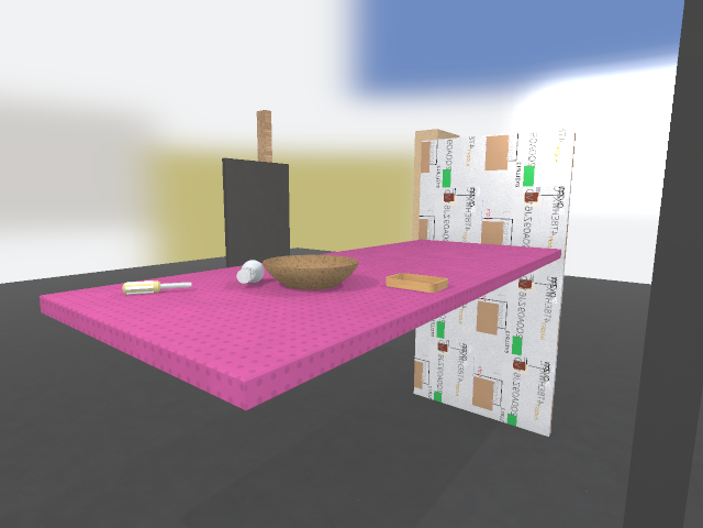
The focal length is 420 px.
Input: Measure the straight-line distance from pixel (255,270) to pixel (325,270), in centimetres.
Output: 15 centimeters.
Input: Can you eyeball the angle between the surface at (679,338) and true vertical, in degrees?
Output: 0°.
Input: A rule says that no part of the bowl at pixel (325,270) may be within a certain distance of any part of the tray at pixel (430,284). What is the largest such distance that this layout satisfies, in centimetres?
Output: 6 centimeters.
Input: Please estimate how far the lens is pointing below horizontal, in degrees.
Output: 9°.
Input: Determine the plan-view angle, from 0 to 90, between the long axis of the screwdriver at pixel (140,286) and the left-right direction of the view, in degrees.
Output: 21°.
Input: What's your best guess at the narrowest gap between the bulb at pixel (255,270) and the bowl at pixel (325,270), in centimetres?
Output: 1 centimeter.
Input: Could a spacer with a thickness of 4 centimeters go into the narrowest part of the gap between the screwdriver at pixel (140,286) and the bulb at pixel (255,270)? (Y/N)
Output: Y.
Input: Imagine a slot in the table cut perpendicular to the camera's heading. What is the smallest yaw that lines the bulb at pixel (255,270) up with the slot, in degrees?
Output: 86°.
